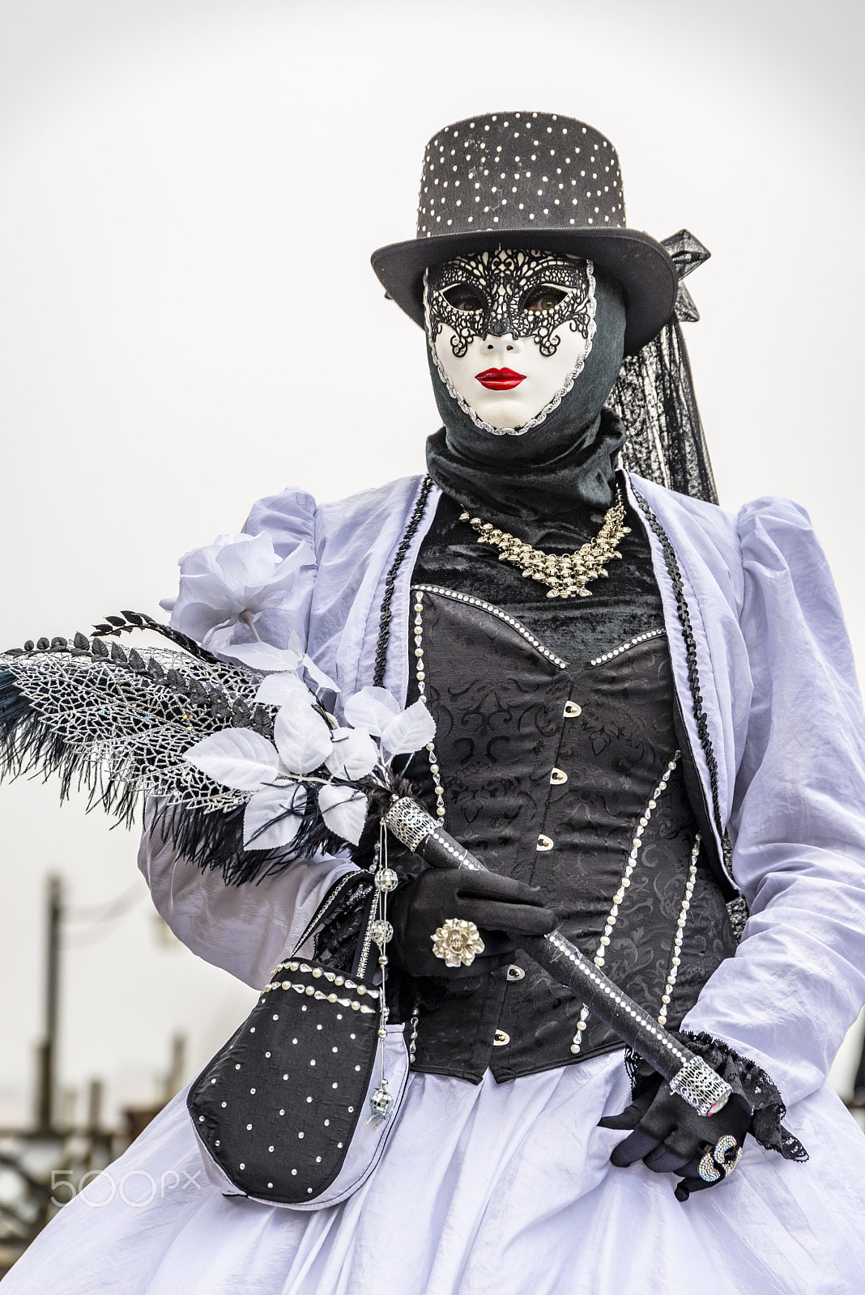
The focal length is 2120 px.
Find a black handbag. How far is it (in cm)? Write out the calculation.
Pixel: (303, 1083)
Edge pixels: (262, 1199), (373, 893)
Apparent size = √((373 - 262)² + (1199 - 893)²) = 326 px
True size ≈ 27.3 cm
Distance from the camera = focal length × true size / apparent size = 2120 × 27.3 / 326 = 177.5 cm
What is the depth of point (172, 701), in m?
1.850
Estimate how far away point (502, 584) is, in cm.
209.5
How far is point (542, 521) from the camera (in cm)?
213.7
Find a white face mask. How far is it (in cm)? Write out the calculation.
Pixel: (510, 333)
Edge pixels: (491, 433), (525, 252)
Apparent size = √((525 - 491)² + (433 - 252)²) = 184 px
True size ≈ 17.9 cm
Distance from the camera = focal length × true size / apparent size = 2120 × 17.9 / 184 = 206.2 cm
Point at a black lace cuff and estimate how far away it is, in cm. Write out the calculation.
Pixel: (739, 1083)
Edge pixels: (628, 1050), (807, 1152)
Apparent size = √((807 - 628)² + (1152 - 1050)²) = 206 px
True size ≈ 17.5 cm
Distance from the camera = focal length × true size / apparent size = 2120 × 17.5 / 206 = 180.1 cm
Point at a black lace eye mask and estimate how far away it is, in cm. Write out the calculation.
Pixel: (510, 298)
Edge pixels: (428, 299), (594, 295)
Apparent size = √((594 - 428)² + (299 - 295)²) = 166 px
True size ≈ 16.1 cm
Distance from the camera = focal length × true size / apparent size = 2120 × 16.1 / 166 = 205.6 cm
